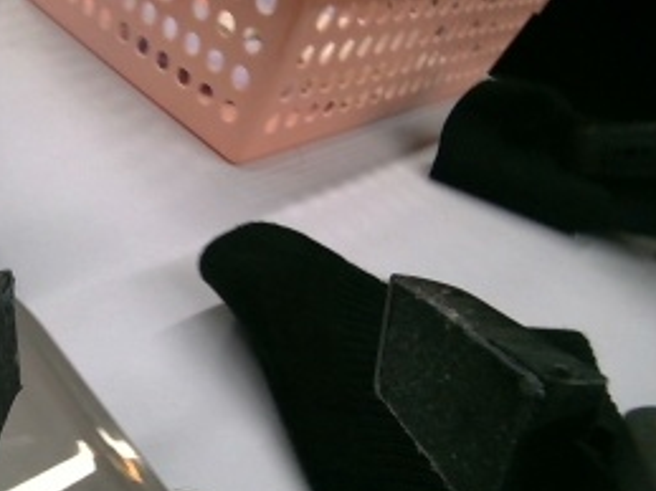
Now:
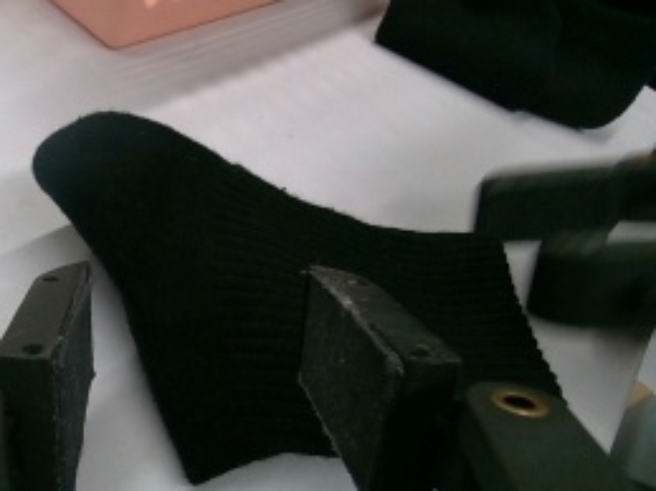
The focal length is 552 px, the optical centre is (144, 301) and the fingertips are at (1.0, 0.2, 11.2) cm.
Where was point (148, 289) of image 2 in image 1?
[290, 361]
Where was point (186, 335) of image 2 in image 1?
[322, 399]
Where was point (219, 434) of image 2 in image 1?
[355, 479]
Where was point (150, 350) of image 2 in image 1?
[291, 410]
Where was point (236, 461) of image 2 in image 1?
out of view
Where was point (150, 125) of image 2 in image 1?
[291, 233]
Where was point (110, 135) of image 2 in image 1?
[262, 240]
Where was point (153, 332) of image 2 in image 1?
[296, 397]
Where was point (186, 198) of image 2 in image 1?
[320, 290]
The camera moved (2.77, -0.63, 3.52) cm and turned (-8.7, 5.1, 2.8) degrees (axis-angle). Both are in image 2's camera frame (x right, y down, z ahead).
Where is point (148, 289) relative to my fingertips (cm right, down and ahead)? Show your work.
Match in image 1: (290, 361)
Lens distortion: small
Without the rotation = (290, 361) rotated by (8.7, -5.1, -2.8) degrees = (239, 271)
Parallax in x = 239 − 148 = 91 px
Pixels from centre = 239 − 144 = 95 px
Depth = (focal length × move right − pixels from centre × move ahead) ÷ parallax = (552 × 2.77 − 95 × 3.52) ÷ 91 = (1529.04 − 334.4) ÷ 91 = 1194.64 ÷ 91 = 13.1 cm
Right of the camera = (x − centre x) × depth ÷ focal length = (148 − 144) × 13.1 ÷ 552 = 0.1 cm
Down from the camera = (y − centre y) × depth ÷ focal length = (289 − 301) × 13.1 ÷ 552 = -0.3 cm
From the fingertips = (right, down, depth) − fingertips = (0.1, -0.3, 13.1) − (1.0, 0.2, 11.2) = (-0.9, -0.5, 1.9) cm
Between the fingers? no
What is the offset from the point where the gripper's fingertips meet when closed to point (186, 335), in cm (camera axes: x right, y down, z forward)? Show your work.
Match in image 1: (322, 399)
Lens distortion: small
Without the rotation = (322, 399) rotated by (8.7, -5.1, -2.8) degrees = (269, 306)
Parallax in x = 269 − 186 = 83 px
Pixels from centre = 269 − 144 = 125 px
Depth = (focal length × move right − pixels from centre × move ahead) ÷ parallax = (552 × 2.77 − 125 × 3.52) ÷ 83 = (1529.04 − 440) ÷ 83 = 1089.04 ÷ 83 = 13.1 cm
Right of the camera = (x − centre x) × depth ÷ focal length = (186 − 144) × 13.1 ÷ 552 = 1.0 cm
Down from the camera = (y − centre y) × depth ÷ focal length = (335 − 301) × 13.1 ÷ 552 = 0.8 cm
From the fingertips = (right, down, depth) − fingertips = (1.0, 0.8, 13.1) − (1.0, 0.2, 11.2) = (0.0, 0.6, 1.9) cm
Between the fingers? no
